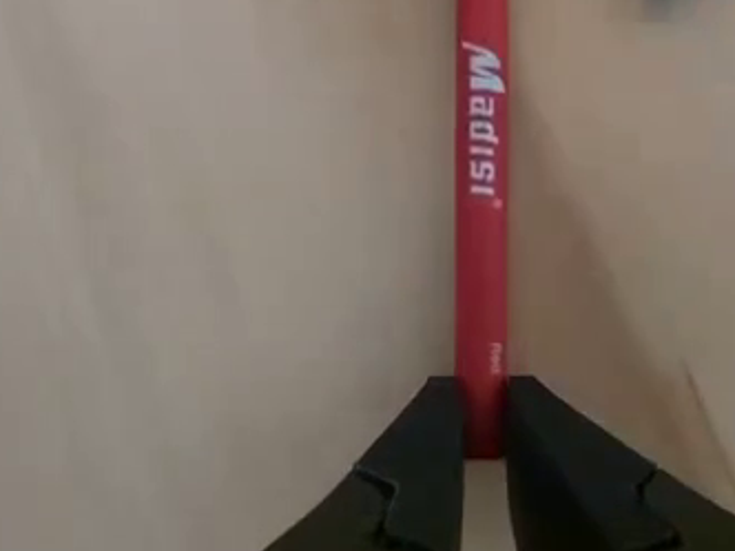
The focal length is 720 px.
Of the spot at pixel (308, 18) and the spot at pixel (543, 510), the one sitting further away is the spot at pixel (308, 18).
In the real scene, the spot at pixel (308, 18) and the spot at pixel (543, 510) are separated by 7.9 centimeters, point to point.
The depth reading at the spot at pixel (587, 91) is 10.2 centimeters.
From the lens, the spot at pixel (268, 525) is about 11.1 centimeters away.
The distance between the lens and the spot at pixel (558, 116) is 10.2 centimeters.
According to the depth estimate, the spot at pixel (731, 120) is 9.8 centimeters from the camera.
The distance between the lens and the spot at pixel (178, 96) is 11.6 centimeters.
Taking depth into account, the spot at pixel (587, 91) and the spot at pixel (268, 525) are 8.1 centimeters apart.
